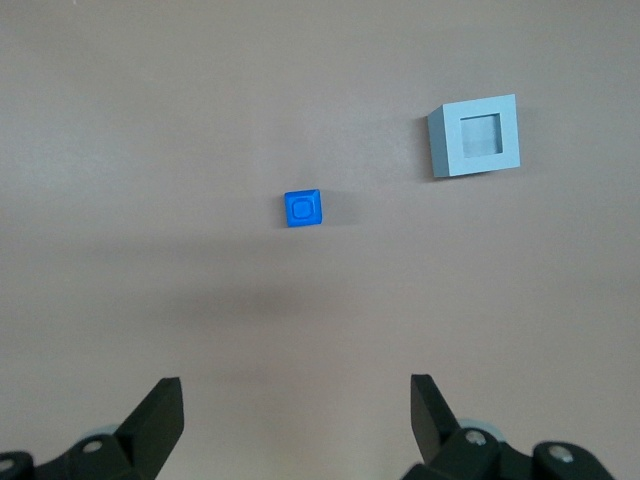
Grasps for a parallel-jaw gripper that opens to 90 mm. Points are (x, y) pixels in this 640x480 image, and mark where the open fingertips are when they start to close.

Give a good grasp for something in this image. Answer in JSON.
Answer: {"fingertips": [[280, 210], [328, 204]]}

